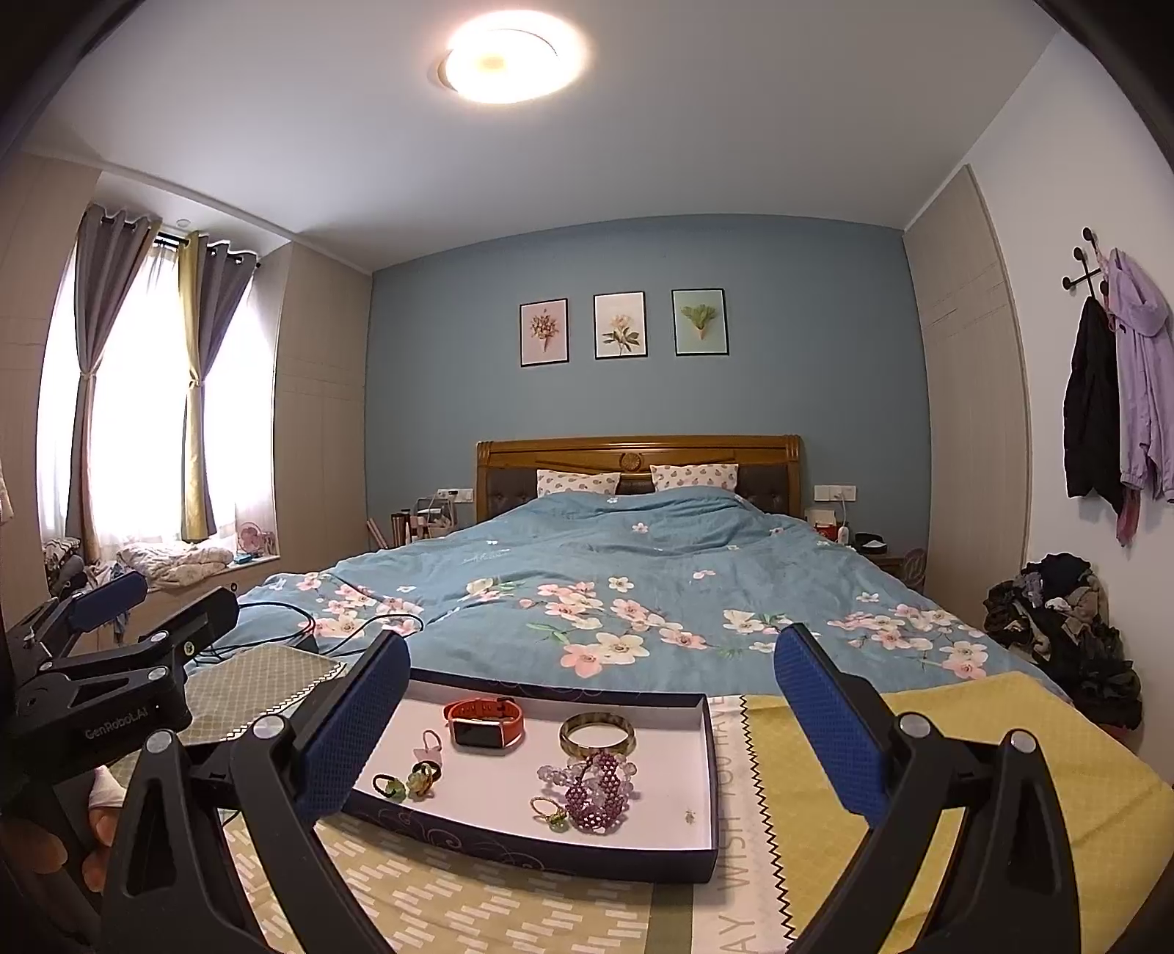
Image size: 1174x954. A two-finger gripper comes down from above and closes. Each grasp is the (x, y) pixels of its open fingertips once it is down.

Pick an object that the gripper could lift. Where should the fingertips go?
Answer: [[373, 793], [451, 756]]

